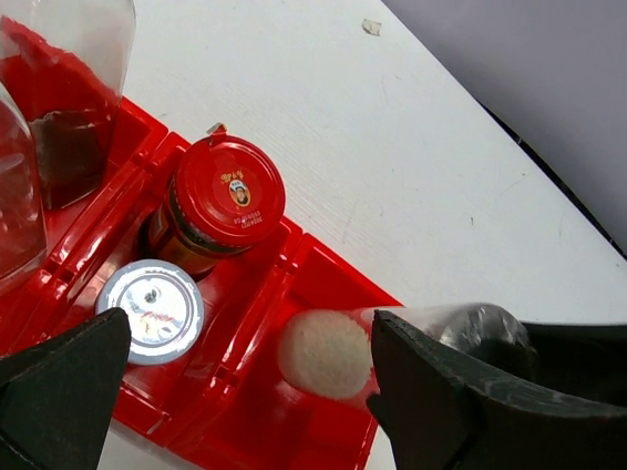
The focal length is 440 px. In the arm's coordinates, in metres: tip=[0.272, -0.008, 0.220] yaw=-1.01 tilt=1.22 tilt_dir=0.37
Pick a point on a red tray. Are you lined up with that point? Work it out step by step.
Red tray: pixel (219, 405)
Going straight down, the gripper lands at: (164, 350)
Error right in the image ≈ 0.043 m
Error up in the image ≈ -0.031 m
Image right, in the arm's axes = (cos(yaw), sin(yaw)) = (cos(-1.01), sin(-1.01)) = (0.532, -0.847)
Image up, in the arm's axes = (-sin(yaw), cos(yaw)) = (0.847, 0.532)
Move = error right · image right + error up · image up = 0.043 · (0.532, -0.847) + (-0.031) · (0.847, 0.532) = (-0.003, -0.053) m
Target = tip + move = (0.272, -0.008) + (-0.003, -0.053) = (0.269, -0.061) m
Distance to move = √((-0.003)² + (-0.053)²) = 0.053 m
Lined up (within 0.02 m)? 0.053 ≥ 0.02, so no
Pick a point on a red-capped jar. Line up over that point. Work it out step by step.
Red-capped jar: pixel (224, 204)
Going straight down, the gripper lands at: (164, 350)
Error right in the image ≈ 0.016 m
Error up in the image ≈ 0.075 m
Image right, in the arm's axes = (cos(yaw), sin(yaw)) = (cos(-1.01), sin(-1.01)) = (0.532, -0.847)
Image up, in the arm's axes = (-sin(yaw), cos(yaw)) = (0.847, 0.532)
Move = error right · image right + error up · image up = 0.016 · (0.532, -0.847) + 0.075 · (0.847, 0.532) = (0.072, 0.026) m
Target = tip + move = (0.272, -0.008) + (0.072, 0.026) = (0.344, 0.018) m
Distance to move = √(0.072² + 0.026²) = 0.077 m
Lined up to begin with (within 0.02 m)? 0.077 ≥ 0.02, so no
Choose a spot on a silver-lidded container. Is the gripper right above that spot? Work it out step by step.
Silver-lidded container: pixel (157, 294)
Going straight down, the gripper lands at: (164, 350)
Error right in the image ≈ -0.006 m
Error up in the image ≈ 0.031 m
Image right, in the arm's axes = (cos(yaw), sin(yaw)) = (cos(-1.01), sin(-1.01)) = (0.532, -0.847)
Image up, in the arm's axes = (-sin(yaw), cos(yaw)) = (0.847, 0.532)
Move = error right · image right + error up · image up = -0.006 · (0.532, -0.847) + 0.031 · (0.847, 0.532) = (0.023, 0.022) m
Target = tip + move = (0.272, -0.008) + (0.023, 0.022) = (0.295, 0.014) m
Distance to move = √(0.023² + 0.022²) = 0.032 m
Lined up (within 0.02 m)? 0.032 ≥ 0.02, so no
